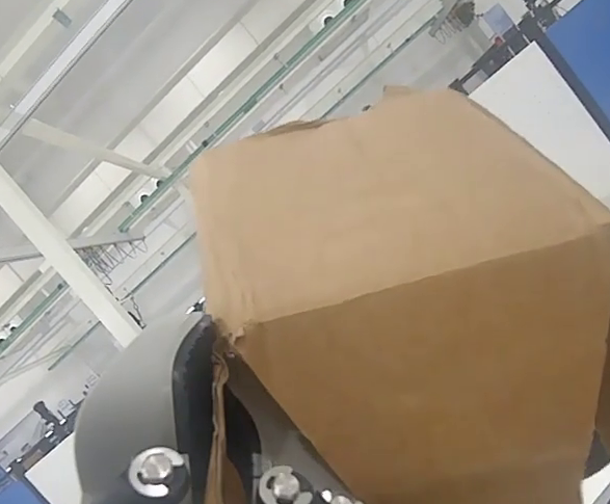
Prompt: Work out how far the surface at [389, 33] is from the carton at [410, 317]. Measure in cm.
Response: 736.3 centimetres.

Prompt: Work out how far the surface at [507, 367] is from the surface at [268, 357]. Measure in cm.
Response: 5.0 centimetres.

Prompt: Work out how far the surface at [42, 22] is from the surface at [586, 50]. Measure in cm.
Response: 416.3 centimetres.

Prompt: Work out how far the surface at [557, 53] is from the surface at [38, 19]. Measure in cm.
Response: 405.9 centimetres.

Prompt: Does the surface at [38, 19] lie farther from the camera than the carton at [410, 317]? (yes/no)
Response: Yes.

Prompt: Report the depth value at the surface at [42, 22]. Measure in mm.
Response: 4495 millimetres.

